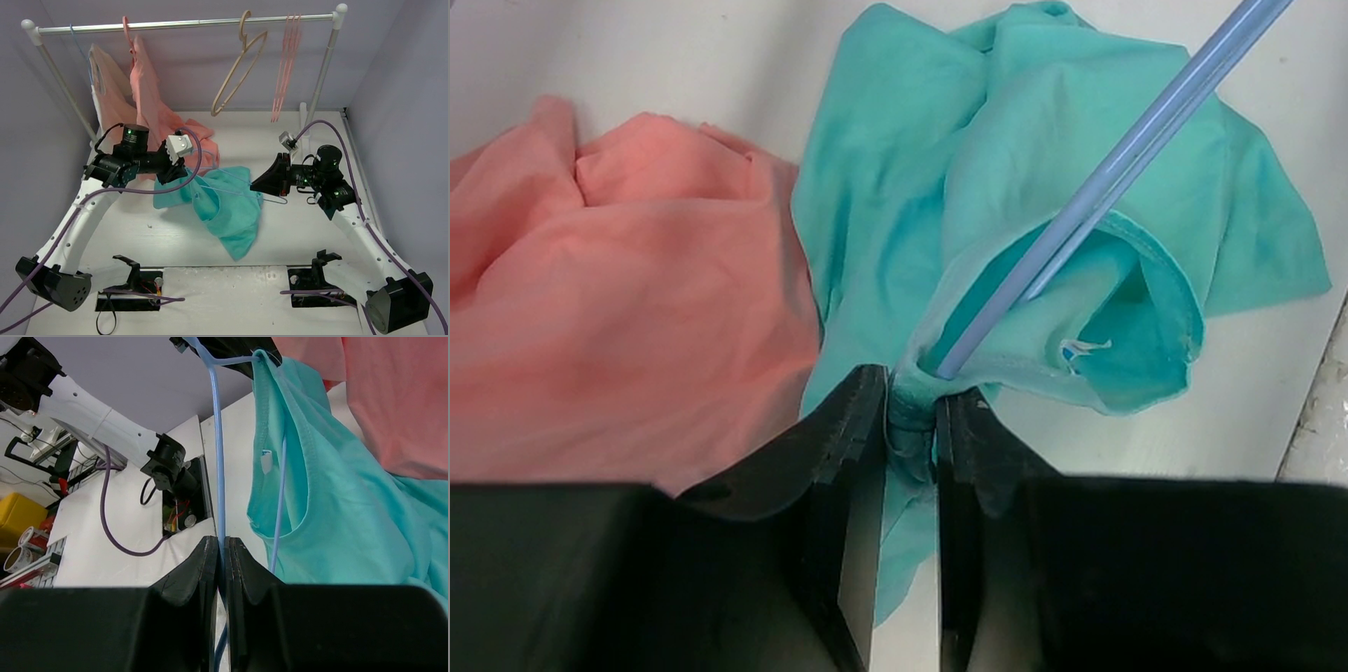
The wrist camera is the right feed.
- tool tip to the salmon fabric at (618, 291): 12.8 in
